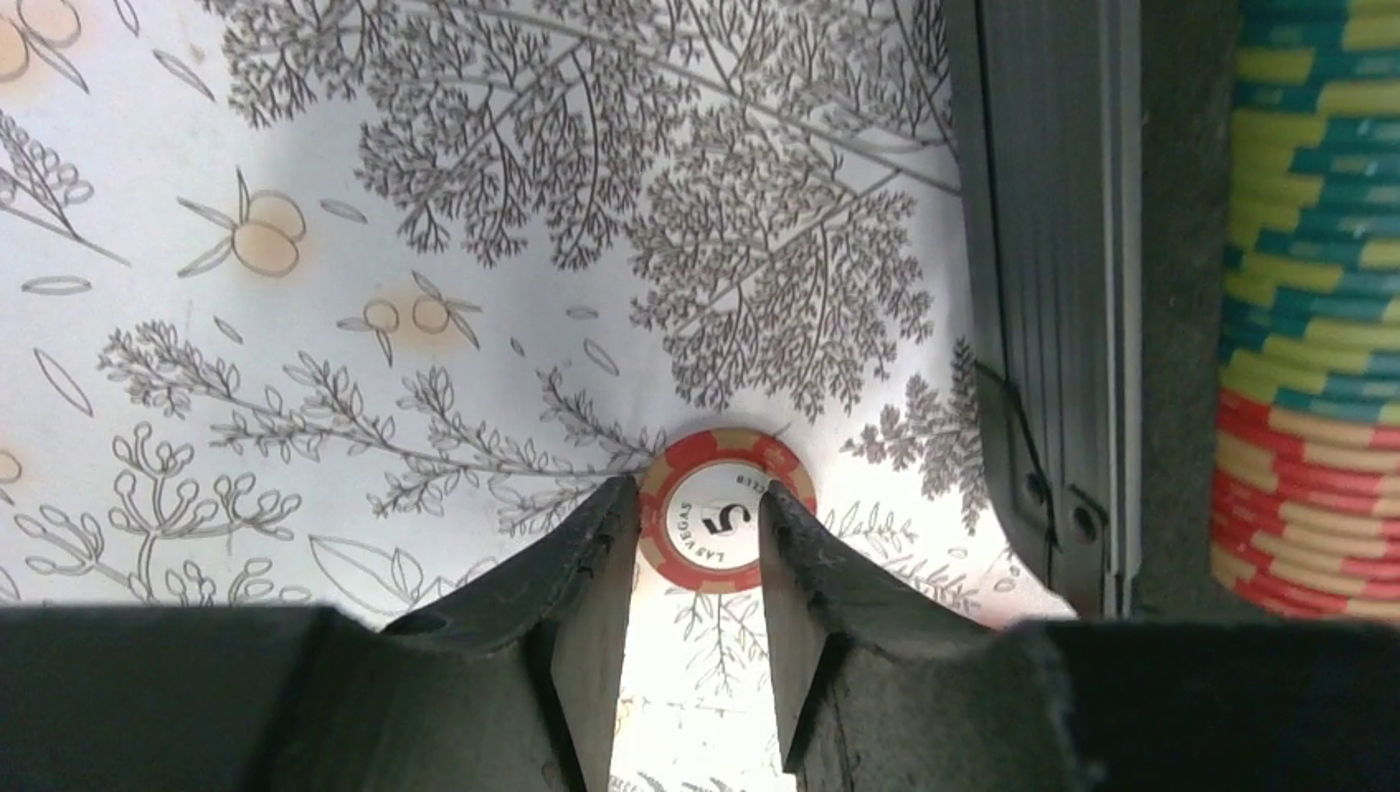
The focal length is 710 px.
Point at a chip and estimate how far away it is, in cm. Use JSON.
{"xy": [707, 479], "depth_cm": 15.0}
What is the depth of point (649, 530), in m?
0.153
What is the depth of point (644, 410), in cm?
14.5
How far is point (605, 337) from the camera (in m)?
0.139
